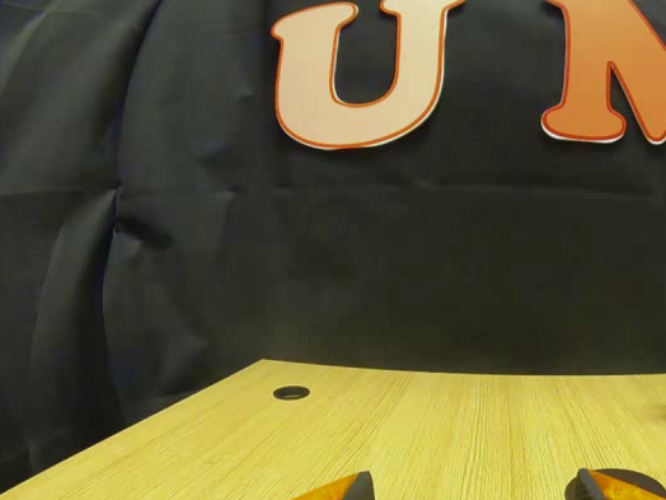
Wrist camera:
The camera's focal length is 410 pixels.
depth excess of the point at column 280, row 45 over the point at column 173, row 491 ... 279 mm
camera range to the point at column 422, row 12 ... 494 mm
nearer item, the point at column 244, row 160 vs the point at column 637, row 353 ... the point at column 637, row 353
lens-to-point at column 347, row 286 distance ... 616 mm
the point at column 151, row 397 distance to camera ... 637 mm
